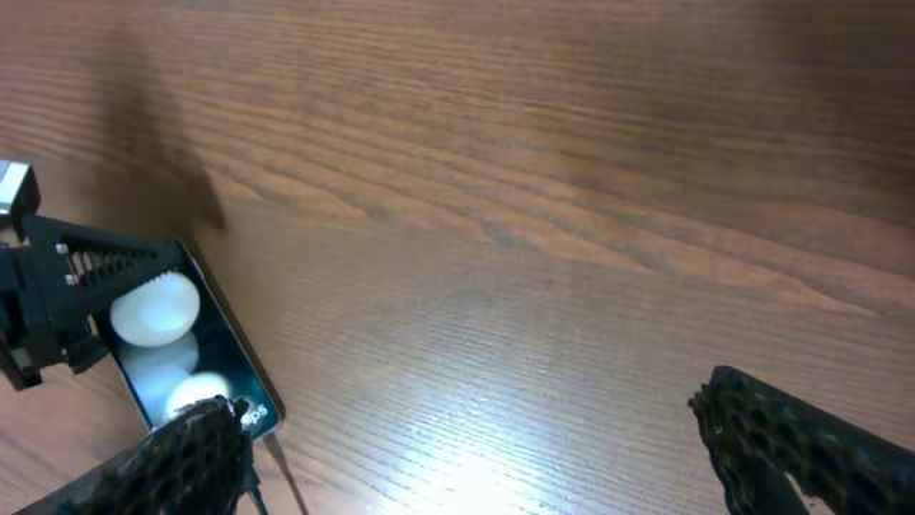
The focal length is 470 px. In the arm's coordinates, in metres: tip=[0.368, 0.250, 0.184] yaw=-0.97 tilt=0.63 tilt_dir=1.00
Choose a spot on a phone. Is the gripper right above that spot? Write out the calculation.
Phone: at (205, 356)
Going straight down, the gripper lands at: (540, 359)
Offset right in the picture ≈ -0.232 m
Offset up in the picture ≈ -0.004 m
Picture right, in the arm's axes = (cos(yaw), sin(yaw)) = (cos(-0.97), sin(-0.97)) = (0.565, -0.825)
Picture up, in the arm's axes = (-sin(yaw), cos(yaw)) = (0.825, 0.565)
Move = offset right × picture right + offset up × picture up = -0.232 × (0.565, -0.825) + (-0.004) × (0.825, 0.565) = (-0.134, 0.189) m
Target = tip + move = (0.368, 0.250) + (-0.134, 0.189) = (0.234, 0.439) m
Length of the move = √((-0.134)² + 0.189²) = 0.232 m
Lined up (within 0.02 m)? 0.232 ≥ 0.02, so no
